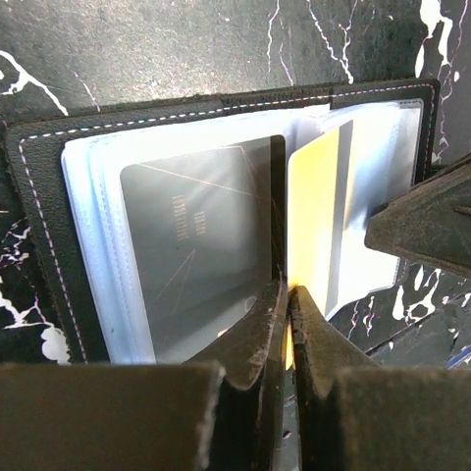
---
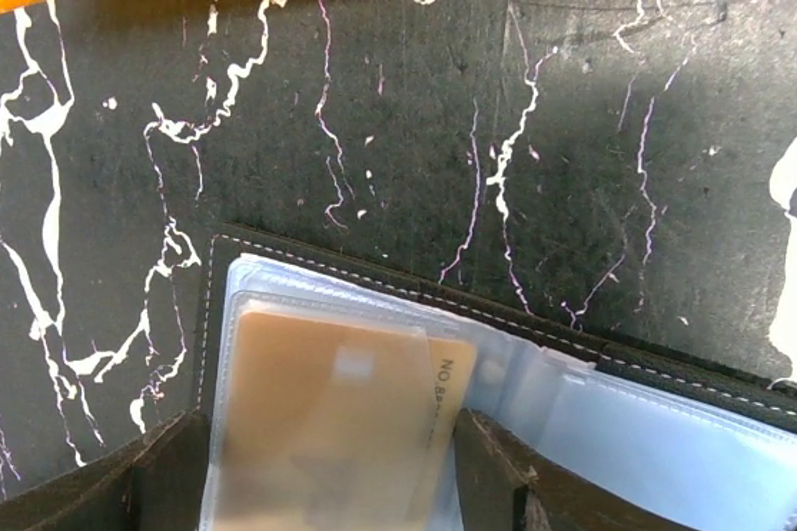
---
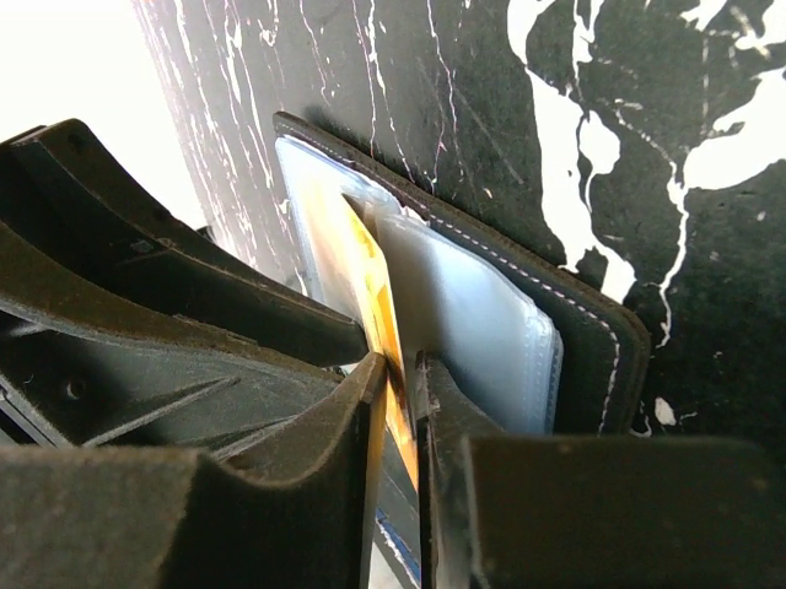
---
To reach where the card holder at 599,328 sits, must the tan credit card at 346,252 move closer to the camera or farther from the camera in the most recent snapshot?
closer
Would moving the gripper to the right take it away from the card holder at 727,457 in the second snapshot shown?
No.
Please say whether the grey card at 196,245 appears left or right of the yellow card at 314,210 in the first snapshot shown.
left
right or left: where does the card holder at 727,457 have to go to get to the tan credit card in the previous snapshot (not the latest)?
left
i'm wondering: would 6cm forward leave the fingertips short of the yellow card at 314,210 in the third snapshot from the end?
No.
